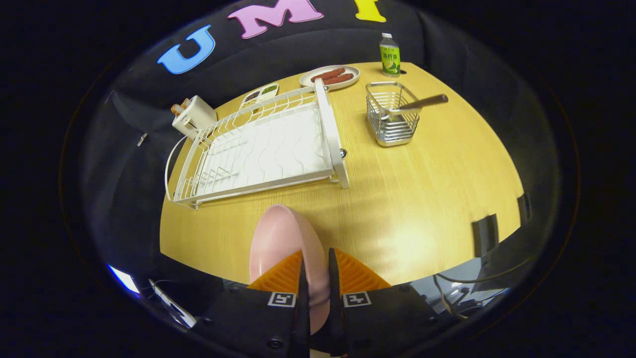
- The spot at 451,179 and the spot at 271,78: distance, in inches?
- 31.8 inches
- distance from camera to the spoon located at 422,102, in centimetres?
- 16.5 centimetres
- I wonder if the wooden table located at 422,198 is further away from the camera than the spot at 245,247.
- no
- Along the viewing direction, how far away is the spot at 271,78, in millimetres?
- 574 millimetres
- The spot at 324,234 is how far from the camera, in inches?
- 9.6 inches
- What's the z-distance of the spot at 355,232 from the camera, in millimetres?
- 233 millimetres
